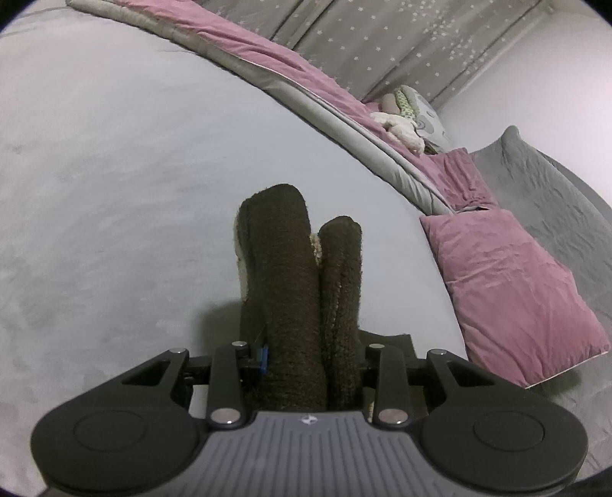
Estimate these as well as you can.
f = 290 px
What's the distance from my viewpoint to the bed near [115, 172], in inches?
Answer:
11.4 in
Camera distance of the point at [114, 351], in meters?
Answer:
0.197 m
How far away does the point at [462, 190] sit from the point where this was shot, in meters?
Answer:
1.068 m
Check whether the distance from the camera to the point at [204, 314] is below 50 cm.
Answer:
yes
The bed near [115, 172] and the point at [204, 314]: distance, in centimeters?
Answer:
22.1 cm
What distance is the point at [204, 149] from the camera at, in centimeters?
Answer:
42.7 cm
